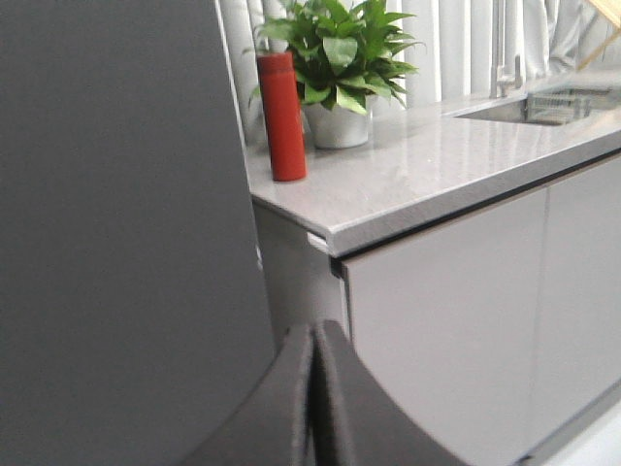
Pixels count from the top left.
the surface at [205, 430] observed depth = 59.9 cm.
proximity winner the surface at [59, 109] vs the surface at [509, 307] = The surface at [59, 109].
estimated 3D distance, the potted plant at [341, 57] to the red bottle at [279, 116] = 20.8 cm.
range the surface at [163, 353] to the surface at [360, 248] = 34.9 cm.
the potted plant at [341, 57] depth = 100.3 cm.
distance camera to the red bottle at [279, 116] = 91.4 cm.
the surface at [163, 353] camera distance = 55.6 cm.
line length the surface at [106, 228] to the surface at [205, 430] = 28.8 cm.
